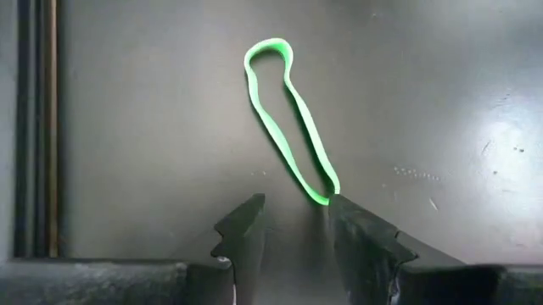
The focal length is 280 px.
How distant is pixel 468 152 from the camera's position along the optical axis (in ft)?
0.44

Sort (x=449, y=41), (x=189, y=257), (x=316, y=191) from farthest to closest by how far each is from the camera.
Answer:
(x=449, y=41) > (x=316, y=191) > (x=189, y=257)

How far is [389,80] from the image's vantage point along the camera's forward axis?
0.13 metres

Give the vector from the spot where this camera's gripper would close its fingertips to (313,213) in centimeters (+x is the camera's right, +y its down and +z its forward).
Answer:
(0.7, 0.6, 1.0)

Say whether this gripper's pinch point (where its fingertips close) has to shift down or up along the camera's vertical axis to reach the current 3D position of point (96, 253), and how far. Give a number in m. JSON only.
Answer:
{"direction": "down", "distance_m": 0.020}

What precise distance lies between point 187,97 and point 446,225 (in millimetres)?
131

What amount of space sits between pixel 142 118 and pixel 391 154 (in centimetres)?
11.3

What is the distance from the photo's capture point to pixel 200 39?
12.6cm

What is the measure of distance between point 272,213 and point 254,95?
0.172 ft

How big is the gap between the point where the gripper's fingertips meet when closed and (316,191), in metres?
0.01

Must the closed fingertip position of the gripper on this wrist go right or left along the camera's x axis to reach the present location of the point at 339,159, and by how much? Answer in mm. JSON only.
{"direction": "right", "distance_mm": 20}

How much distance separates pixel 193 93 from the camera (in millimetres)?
122

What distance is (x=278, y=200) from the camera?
0.390 feet

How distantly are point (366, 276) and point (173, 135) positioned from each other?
0.09 meters

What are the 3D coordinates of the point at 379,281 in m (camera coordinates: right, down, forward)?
(0.025, 0.030, 0.065)

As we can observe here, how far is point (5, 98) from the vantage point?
0.10 metres

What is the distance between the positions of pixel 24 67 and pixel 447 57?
190 millimetres

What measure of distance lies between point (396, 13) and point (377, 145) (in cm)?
7.1

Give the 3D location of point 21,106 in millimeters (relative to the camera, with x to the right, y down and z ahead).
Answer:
(-94, -18, 102)

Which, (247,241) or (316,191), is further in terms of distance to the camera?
(316,191)

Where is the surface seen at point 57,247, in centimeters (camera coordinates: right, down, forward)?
(-8.4, 3.6, 10.6)

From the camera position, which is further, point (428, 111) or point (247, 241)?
point (428, 111)

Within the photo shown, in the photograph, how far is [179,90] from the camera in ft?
0.40

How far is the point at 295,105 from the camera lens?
0.13 meters

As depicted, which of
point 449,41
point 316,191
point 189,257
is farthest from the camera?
point 449,41

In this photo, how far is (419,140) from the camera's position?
5.16 inches
